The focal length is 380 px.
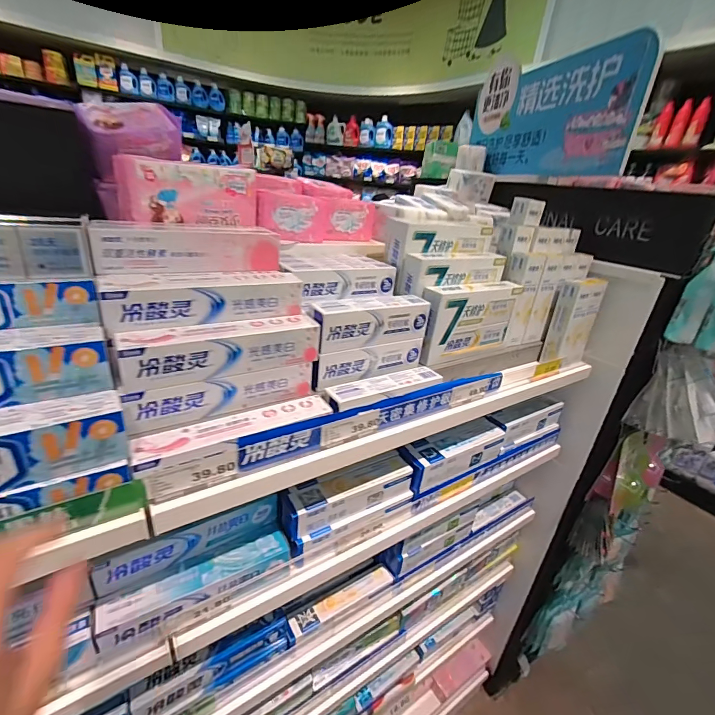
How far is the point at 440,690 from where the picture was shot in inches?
45.77

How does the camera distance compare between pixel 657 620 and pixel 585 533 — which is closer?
pixel 585 533

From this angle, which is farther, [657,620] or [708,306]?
[657,620]

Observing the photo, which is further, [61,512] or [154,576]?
[154,576]

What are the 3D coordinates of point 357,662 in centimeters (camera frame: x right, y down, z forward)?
(0.1, 67.0, 82.7)

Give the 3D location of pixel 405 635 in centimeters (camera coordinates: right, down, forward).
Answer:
(11.3, 66.1, 89.7)

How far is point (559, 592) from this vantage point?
1080 mm

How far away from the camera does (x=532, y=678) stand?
1349 millimetres

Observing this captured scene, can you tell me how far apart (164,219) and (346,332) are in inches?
11.74

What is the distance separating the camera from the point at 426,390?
1.910ft

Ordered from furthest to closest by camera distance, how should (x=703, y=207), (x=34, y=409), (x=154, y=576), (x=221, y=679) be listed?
1. (x=703, y=207)
2. (x=221, y=679)
3. (x=154, y=576)
4. (x=34, y=409)

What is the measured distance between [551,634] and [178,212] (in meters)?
1.379

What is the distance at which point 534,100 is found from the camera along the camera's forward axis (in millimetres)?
900

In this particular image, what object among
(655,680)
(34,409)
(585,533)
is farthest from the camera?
(655,680)

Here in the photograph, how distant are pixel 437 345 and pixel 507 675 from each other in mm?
1317

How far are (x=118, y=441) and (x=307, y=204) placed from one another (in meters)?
0.471

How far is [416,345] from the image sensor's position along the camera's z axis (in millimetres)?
610

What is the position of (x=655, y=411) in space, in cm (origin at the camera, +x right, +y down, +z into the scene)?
(62.6, 11.3, 79.0)

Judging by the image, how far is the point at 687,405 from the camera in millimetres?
737

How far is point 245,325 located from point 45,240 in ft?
0.688

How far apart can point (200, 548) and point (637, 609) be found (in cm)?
189.1

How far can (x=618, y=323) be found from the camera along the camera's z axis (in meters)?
0.808

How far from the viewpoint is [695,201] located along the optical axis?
69.3 cm
